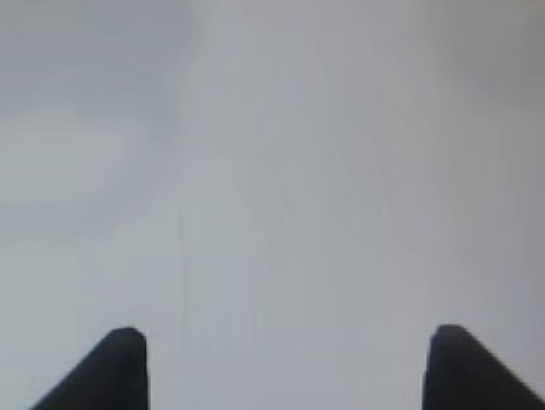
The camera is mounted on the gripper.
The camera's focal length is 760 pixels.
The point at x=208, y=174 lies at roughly 0.282 m from the camera.
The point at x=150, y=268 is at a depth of 0.284 m.
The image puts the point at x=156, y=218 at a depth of 0.282 m.
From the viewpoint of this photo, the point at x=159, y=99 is 0.279 m away.
